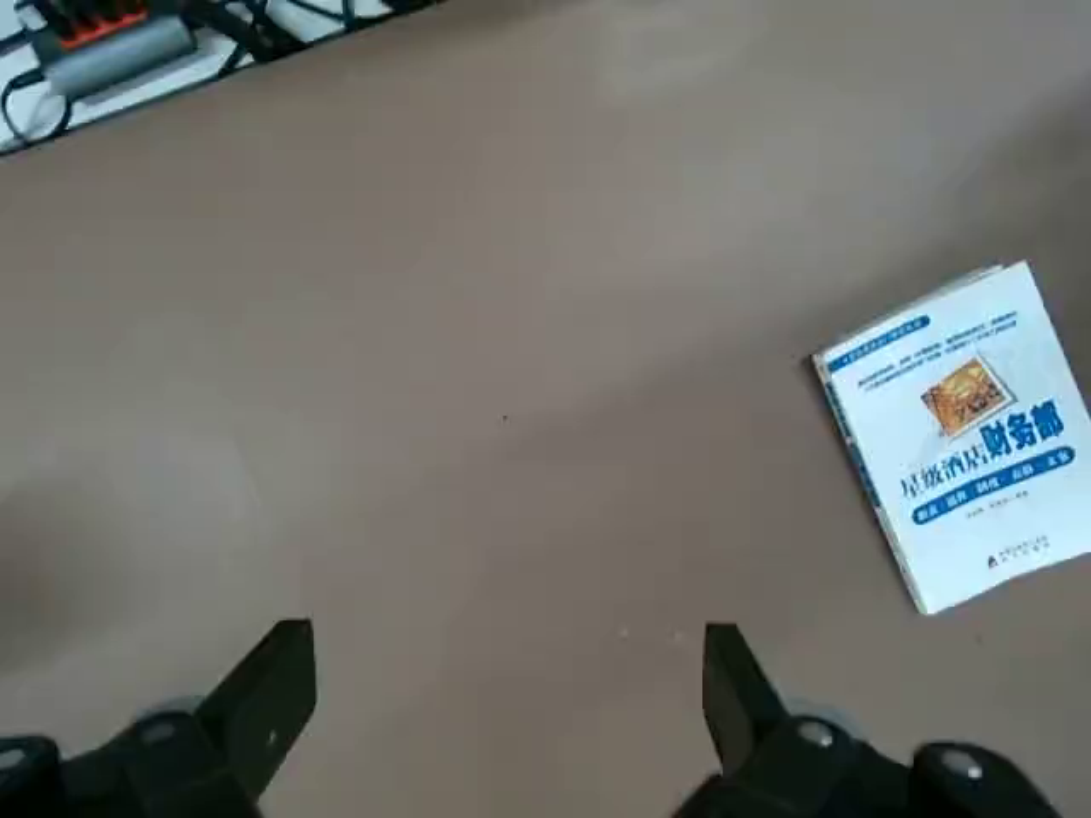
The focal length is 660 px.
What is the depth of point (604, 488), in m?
0.512
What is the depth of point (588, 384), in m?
0.507
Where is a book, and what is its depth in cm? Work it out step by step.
Location: (960, 413)
Edge pixels: (916, 303), (1025, 573)
Span in the image = √((1025 - 916)² + (573 - 303)²) = 291 px
Physical span ≈ 23.8 cm
Depth = focal length × physical span / span in the image = 660 × 23.8 / 291 = 54.0 cm
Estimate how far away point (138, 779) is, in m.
0.084
